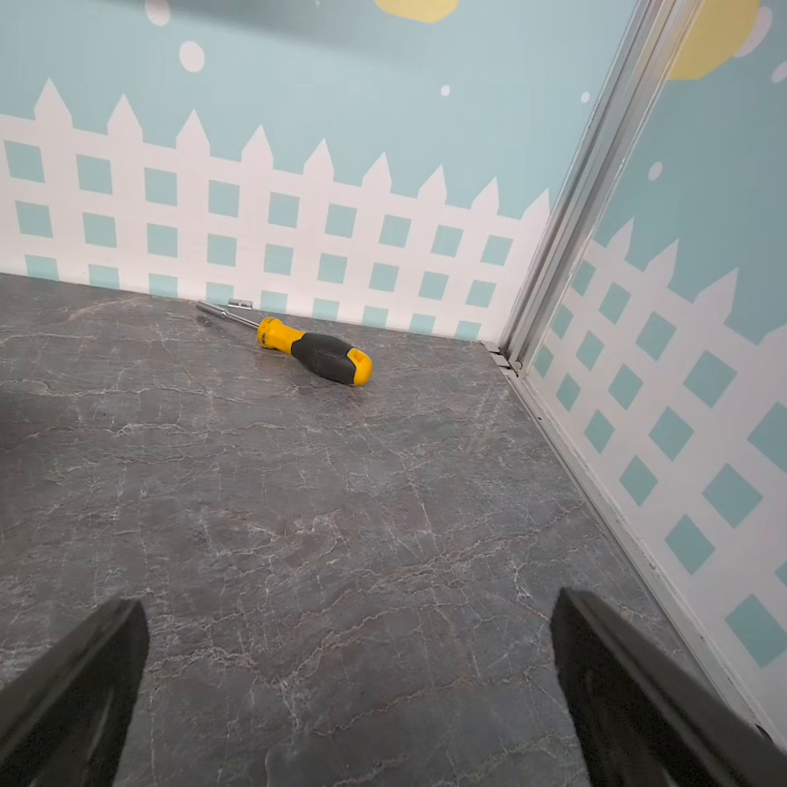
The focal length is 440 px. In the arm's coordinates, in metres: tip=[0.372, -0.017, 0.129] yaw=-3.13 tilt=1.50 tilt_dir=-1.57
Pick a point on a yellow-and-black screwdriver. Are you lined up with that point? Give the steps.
Yellow-and-black screwdriver: at (325, 353)
Spot straight below the gripper: below the picture
Error right in the picture: about -0.010 m
Error up in the picture: about 0.283 m
Picture right, in the arm's axes = (cos(yaw), sin(yaw)) = (cos(-3.13), sin(-3.13)) = (-1.000, -0.012)
Picture up, in the arm's axes = (-sin(yaw), cos(yaw)) = (0.012, -1.000)
Move = error right * picture right + error up * picture up = -0.010 * (-1.000, -0.012) + 0.283 * (0.012, -1.000) = (0.013, -0.283) m
Target = tip + move = (0.372, -0.017) + (0.013, -0.283) = (0.385, -0.300) m
Distance to move = sqrt(0.013^2 + (-0.283)^2) = 0.283 m
Lined up (within 0.02 m)? 0.283 >= 0.02, so no
